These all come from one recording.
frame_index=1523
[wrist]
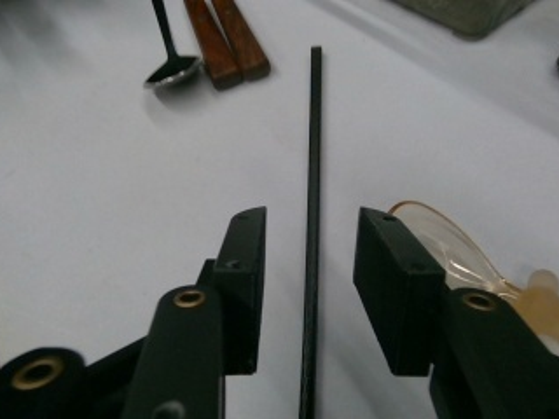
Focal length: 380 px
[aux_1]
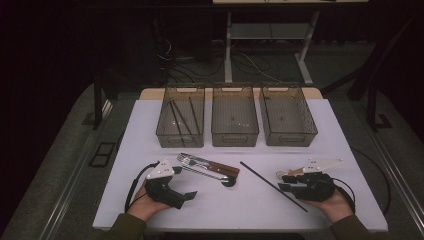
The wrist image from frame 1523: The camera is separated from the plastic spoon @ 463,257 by 14.0 centimeters.
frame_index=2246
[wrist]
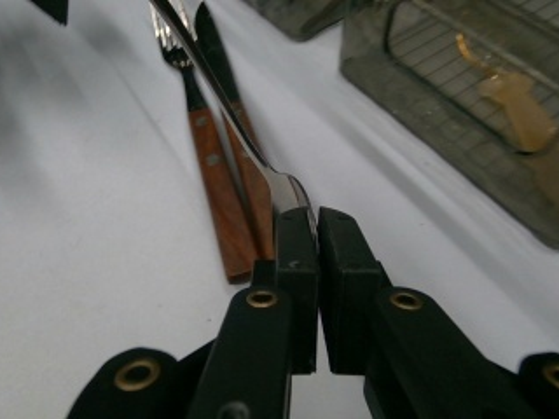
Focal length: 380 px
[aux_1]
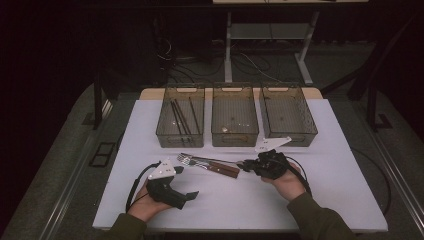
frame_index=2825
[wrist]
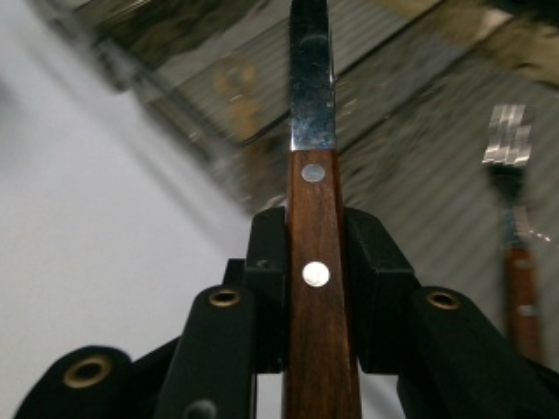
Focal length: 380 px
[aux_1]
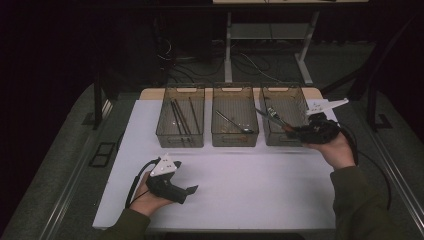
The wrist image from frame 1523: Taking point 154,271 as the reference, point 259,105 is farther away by 4.4 centimeters.
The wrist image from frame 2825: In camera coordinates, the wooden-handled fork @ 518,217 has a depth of 23.8 centimeters.
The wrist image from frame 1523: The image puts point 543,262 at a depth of 13.7 centimeters.
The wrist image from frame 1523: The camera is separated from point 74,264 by 16.3 centimeters.
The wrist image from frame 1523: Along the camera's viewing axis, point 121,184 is 18.4 centimeters out.
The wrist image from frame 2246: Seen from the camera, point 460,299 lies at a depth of 15.3 centimeters.
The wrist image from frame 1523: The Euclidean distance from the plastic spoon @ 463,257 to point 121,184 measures 15.4 centimeters.
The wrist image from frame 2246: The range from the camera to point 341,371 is 7.7 centimeters.
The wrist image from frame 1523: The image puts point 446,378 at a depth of 6.3 centimeters.
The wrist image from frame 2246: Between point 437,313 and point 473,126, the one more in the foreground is point 437,313.
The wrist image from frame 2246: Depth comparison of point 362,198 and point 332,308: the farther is point 362,198.
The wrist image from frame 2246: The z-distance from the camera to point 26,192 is 18.9 centimeters.
